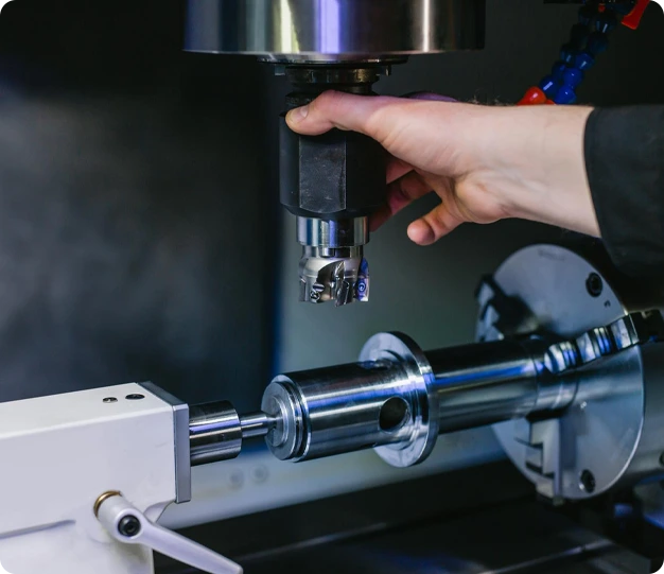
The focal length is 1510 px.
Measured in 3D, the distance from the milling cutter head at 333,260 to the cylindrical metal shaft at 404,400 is eleven centimetres.
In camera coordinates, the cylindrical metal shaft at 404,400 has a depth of seventy-nine centimetres.
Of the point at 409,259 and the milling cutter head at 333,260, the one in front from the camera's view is the milling cutter head at 333,260.
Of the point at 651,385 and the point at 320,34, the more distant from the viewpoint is the point at 651,385.
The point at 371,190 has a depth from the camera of seventy-two centimetres.
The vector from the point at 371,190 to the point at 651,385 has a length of twenty-one centimetres.
